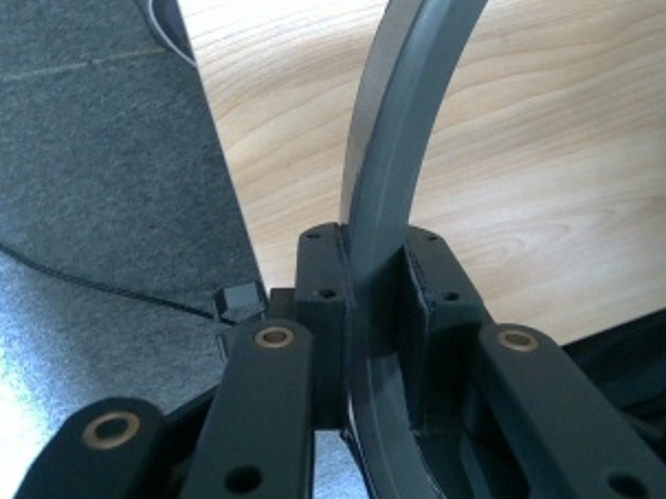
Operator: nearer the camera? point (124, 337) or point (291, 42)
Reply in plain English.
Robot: Looks like point (291, 42).
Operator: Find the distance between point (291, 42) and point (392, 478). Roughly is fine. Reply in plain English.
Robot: Estimated: 236 millimeters.
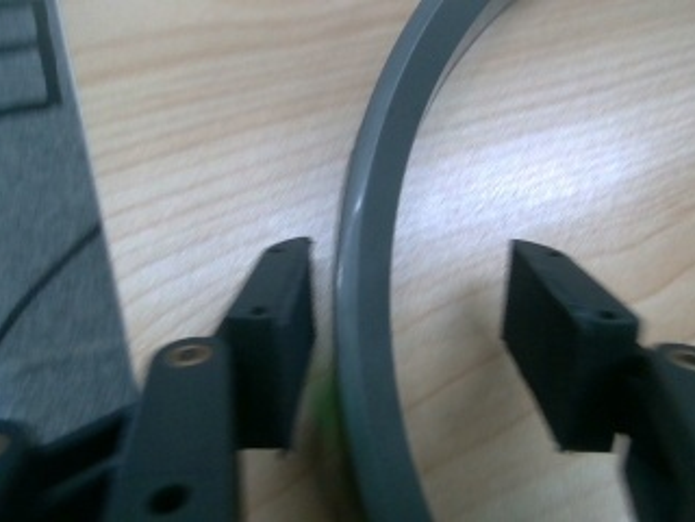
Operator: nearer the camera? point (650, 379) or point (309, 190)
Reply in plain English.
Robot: Looks like point (650, 379).
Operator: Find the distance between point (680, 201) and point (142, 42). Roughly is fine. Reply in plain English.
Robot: Estimated: 150 millimeters.
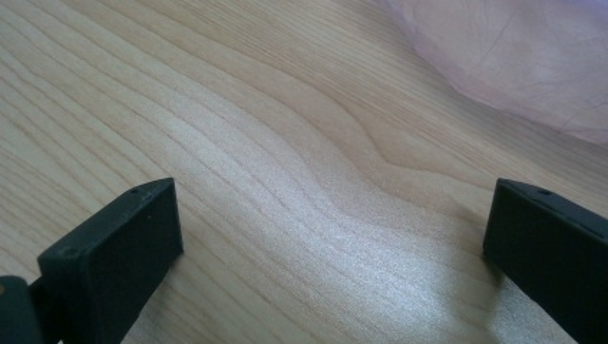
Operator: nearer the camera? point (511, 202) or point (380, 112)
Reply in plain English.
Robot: Looks like point (511, 202).
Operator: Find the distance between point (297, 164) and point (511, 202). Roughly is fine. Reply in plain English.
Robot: Estimated: 65 millimeters.
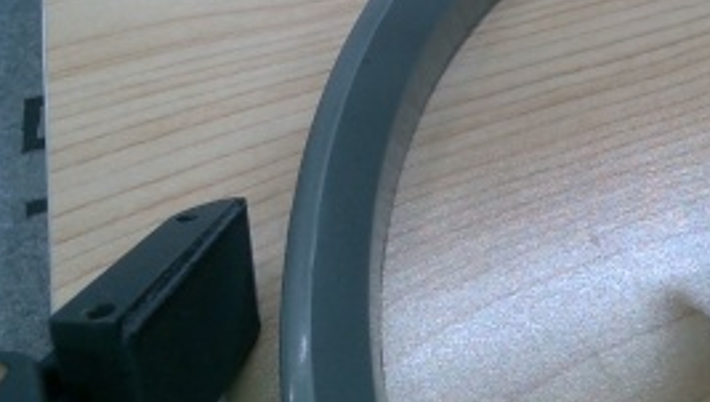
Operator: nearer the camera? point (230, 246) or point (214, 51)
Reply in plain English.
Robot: Looks like point (230, 246).
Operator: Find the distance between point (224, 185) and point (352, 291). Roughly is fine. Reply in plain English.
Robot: Estimated: 52 millimeters.
